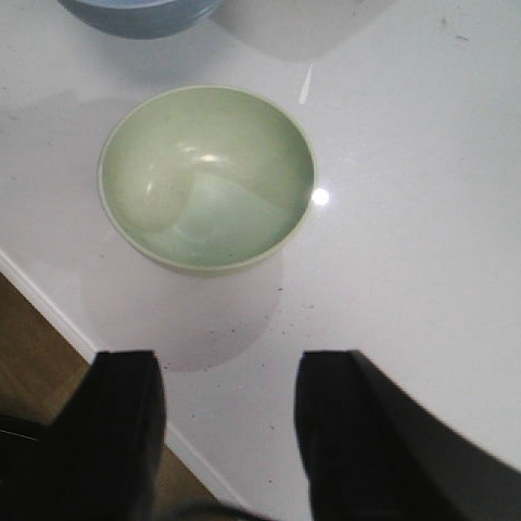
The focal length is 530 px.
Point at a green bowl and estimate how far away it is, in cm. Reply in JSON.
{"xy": [206, 168], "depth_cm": 37.7}
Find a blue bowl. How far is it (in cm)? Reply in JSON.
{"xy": [129, 18], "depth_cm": 29.8}
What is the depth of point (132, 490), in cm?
7.6
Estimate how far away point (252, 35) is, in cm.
45.6
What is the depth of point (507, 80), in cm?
44.1
